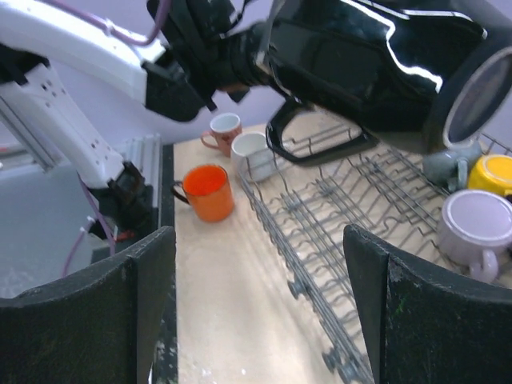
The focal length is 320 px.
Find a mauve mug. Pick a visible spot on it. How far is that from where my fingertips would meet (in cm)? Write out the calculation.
Where the fingertips would meet: at (258, 229), depth ≈ 15.0 cm
Mauve mug: at (475, 223), depth ≈ 45.9 cm
Forward = object depth − fingertip depth = 45.9 − 15.0 = 30.9 cm
Right of the fingertips ≈ 31.8 cm
Down from the fingertips ≈ 2.5 cm
Distance = √(forward² + right² + down²) = √(30.9² + 31.8² + 2.5²) = 44.4 cm
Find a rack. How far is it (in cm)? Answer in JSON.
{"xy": [376, 190], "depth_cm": 64.2}
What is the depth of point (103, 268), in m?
0.093
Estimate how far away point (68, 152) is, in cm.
49.1
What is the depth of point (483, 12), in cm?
12.7
